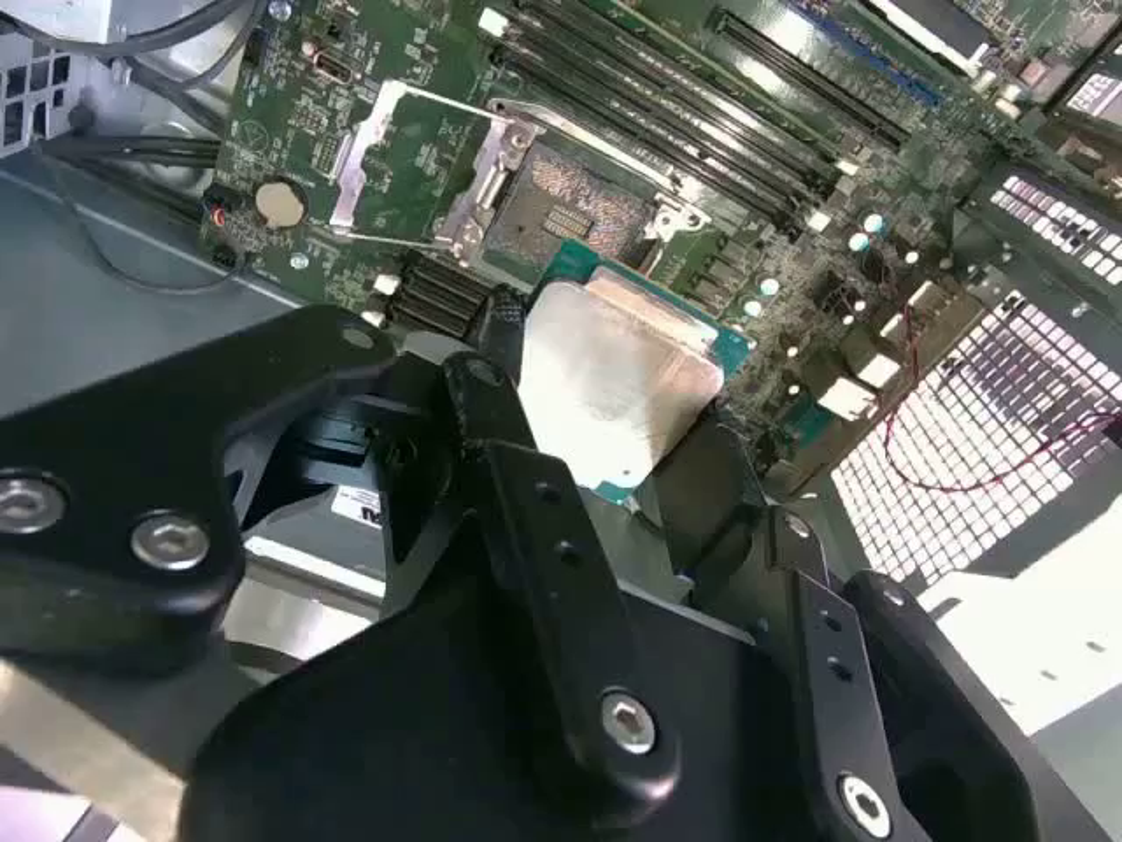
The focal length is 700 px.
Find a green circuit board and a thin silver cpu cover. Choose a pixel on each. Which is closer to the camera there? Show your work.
Green circuit board: pixel (793, 121), depth ~ 27.3 cm
Thin silver cpu cover: pixel (621, 376), depth ~ 14.4 cm
Comparison: 14.4 < 27.3
Closer: thin silver cpu cover
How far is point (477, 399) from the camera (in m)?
0.10
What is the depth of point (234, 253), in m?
0.31
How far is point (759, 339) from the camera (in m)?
0.33
